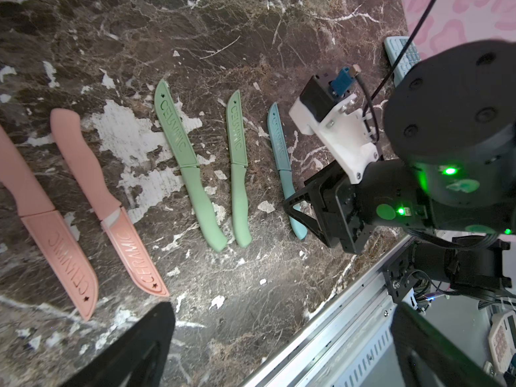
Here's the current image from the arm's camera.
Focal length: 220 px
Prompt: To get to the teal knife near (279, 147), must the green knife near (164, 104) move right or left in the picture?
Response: Right

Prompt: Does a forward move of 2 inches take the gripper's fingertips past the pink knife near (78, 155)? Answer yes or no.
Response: No

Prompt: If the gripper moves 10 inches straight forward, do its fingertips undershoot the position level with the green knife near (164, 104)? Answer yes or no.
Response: No

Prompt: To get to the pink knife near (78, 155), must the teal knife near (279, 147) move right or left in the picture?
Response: Left

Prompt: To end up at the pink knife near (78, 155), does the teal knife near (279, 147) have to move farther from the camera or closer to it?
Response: Closer

